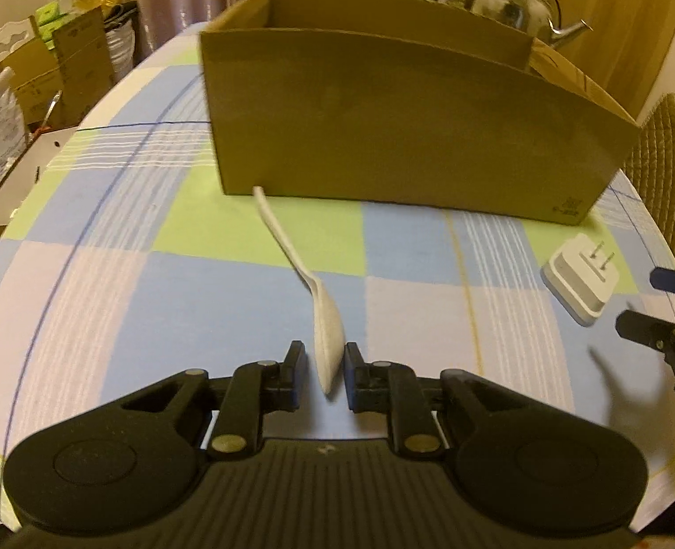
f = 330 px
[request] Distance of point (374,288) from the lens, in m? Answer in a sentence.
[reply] Relative to the camera, point (374,288) sits at a depth of 0.204 m.
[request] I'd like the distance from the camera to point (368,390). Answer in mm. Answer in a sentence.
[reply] Point (368,390) appears at a camera distance of 98 mm.
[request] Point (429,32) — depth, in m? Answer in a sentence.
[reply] Measured from the camera, point (429,32) is 0.291 m away.
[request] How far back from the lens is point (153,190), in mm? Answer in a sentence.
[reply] The distance from the camera to point (153,190) is 233 mm.
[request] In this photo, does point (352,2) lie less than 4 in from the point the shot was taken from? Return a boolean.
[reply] False
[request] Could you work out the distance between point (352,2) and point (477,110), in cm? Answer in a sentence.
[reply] The distance from point (352,2) to point (477,110) is 22.1 cm.
